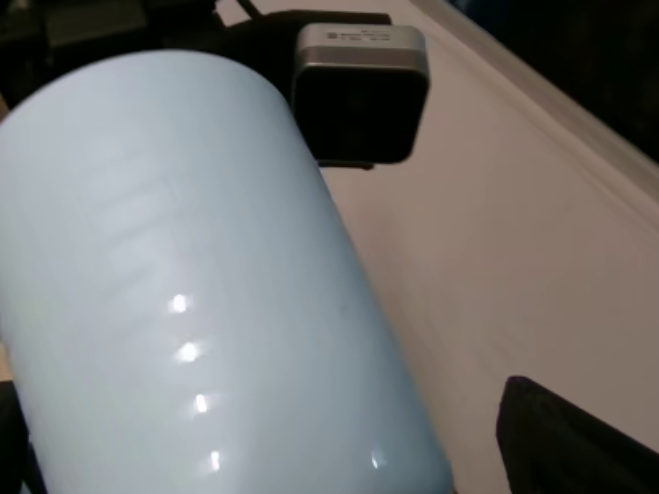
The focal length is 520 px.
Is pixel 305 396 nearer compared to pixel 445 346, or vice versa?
pixel 305 396

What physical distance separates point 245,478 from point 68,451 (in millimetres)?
29

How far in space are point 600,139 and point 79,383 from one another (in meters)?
0.517

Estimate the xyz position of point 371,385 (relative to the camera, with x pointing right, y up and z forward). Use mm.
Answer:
(6, -20, 79)

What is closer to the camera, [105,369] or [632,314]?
[105,369]

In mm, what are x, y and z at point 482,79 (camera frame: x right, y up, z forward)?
(152, 170, 544)

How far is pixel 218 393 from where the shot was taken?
0.222ft

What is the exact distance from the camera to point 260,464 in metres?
0.066

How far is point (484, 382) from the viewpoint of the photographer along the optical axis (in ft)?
1.889

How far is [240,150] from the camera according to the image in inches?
3.47

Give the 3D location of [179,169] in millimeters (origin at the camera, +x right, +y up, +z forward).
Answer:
(-24, 12, 81)

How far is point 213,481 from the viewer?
0.211 feet

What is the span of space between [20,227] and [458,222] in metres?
0.531

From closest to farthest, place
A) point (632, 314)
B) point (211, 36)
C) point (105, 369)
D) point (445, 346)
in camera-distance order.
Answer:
point (105, 369) < point (211, 36) < point (632, 314) < point (445, 346)

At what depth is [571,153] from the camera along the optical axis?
0.490 meters

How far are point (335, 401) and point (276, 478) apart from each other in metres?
0.013

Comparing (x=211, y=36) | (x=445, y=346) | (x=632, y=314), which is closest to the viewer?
(x=211, y=36)

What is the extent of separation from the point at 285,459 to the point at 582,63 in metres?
0.559

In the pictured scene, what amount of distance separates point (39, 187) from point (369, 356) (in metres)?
0.060

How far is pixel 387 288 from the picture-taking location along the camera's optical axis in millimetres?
669

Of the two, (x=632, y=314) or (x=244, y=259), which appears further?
(x=632, y=314)

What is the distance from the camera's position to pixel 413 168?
2.027 feet

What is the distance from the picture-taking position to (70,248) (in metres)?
0.077
